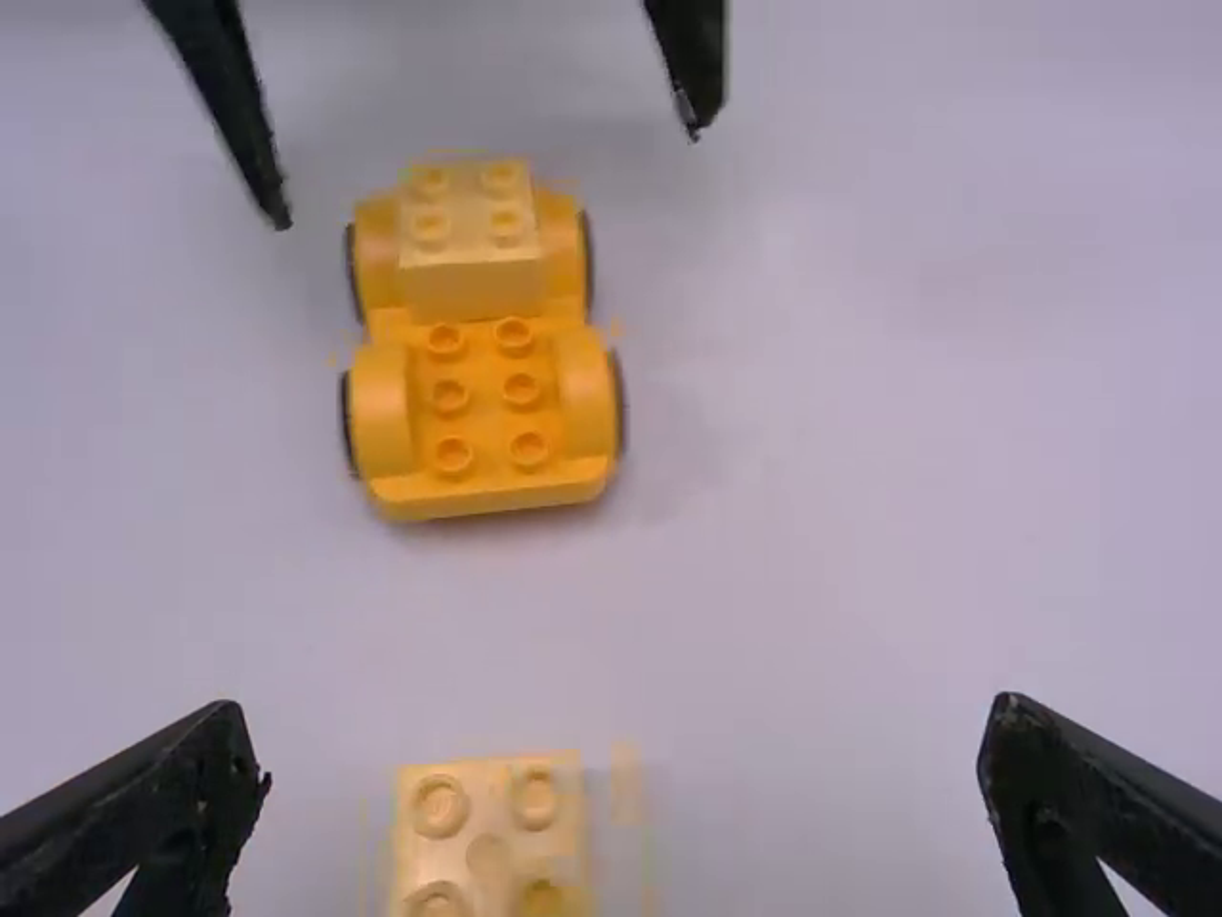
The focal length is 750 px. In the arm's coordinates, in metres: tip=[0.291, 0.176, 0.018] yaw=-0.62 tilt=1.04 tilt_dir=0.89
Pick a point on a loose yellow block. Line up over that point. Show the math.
Loose yellow block: at (487, 849)
Where the gripper would land: (592, 816)
Error right in the image ~ -0.019 m
Error up in the image ~ -0.008 m
Image right, in the arm's axes = (cos(yaw), sin(yaw)) = (cos(-0.62), sin(-0.62)) = (0.814, -0.581)
Image up, in the arm's axes = (-sin(yaw), cos(yaw)) = (0.581, 0.814)
Move = error right * image right + error up * image up = -0.019 * (0.814, -0.581) + (-0.008) * (0.581, 0.814) = (-0.020, 0.005) m
Target = tip + move = (0.291, 0.176) + (-0.020, 0.005) = (0.271, 0.181) m
Distance to move = sqrt((-0.020)**2 + 0.005**2) = 0.021 m
Lined up to begin with (within 0.02 m)? 0.021 >= 0.02, so no
